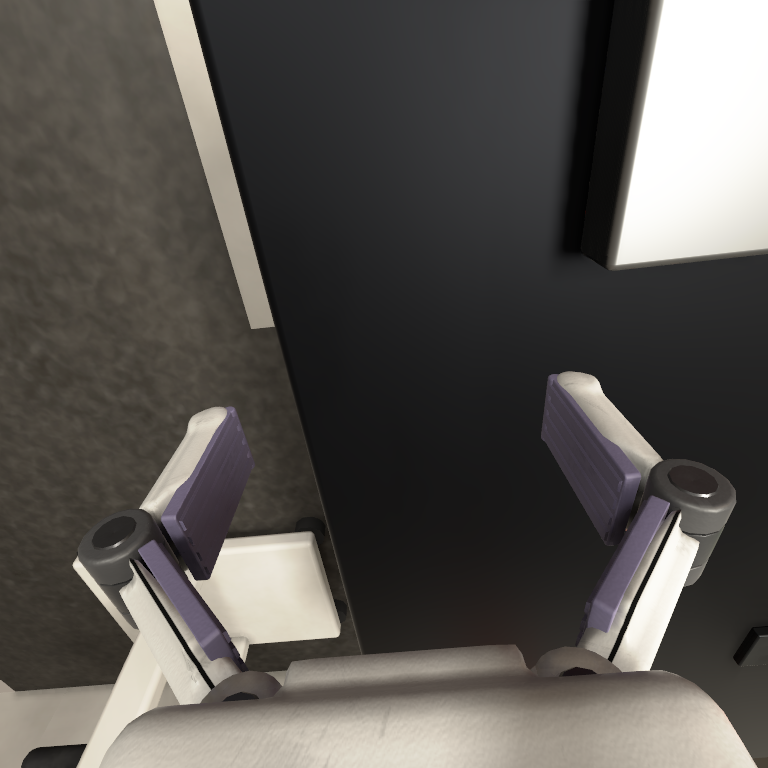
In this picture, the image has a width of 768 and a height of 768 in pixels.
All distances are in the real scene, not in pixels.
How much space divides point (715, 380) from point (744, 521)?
0.230m

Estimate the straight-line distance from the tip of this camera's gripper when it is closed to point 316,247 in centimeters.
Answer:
22.4

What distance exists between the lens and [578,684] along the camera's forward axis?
0.158 ft

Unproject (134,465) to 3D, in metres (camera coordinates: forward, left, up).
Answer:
(1.453, 0.866, -0.283)

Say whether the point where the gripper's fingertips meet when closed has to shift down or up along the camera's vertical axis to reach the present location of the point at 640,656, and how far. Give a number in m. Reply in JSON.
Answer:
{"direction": "down", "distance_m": 0.032}

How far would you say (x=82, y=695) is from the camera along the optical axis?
87.82 inches

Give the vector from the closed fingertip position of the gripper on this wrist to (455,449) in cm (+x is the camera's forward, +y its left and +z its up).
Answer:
(29.2, -7.0, -5.5)

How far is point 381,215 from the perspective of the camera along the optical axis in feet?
1.012

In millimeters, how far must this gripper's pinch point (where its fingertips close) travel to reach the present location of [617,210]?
230

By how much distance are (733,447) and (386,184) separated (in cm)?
43.9

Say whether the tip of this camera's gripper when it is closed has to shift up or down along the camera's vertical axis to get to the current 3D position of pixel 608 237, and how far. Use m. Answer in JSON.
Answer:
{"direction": "up", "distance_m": 0.109}

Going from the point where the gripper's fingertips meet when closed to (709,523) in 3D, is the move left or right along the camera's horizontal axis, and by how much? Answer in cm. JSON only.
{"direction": "right", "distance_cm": 6.1}

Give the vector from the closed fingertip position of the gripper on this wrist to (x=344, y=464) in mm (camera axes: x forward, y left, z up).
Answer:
(300, 44, -72)

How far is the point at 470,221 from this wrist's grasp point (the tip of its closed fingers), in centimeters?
22.9

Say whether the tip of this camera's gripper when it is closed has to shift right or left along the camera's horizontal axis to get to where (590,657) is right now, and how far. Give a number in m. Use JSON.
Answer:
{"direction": "right", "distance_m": 0.027}

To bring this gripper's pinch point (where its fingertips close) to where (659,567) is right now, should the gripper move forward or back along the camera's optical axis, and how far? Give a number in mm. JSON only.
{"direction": "back", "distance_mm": 60}

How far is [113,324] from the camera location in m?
1.178

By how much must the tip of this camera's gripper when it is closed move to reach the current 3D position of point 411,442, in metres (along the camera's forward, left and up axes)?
(0.286, -0.025, -0.047)

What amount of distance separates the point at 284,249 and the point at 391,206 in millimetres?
87

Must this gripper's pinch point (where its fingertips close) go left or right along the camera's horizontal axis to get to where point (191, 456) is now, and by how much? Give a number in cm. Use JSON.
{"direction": "left", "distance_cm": 5.4}
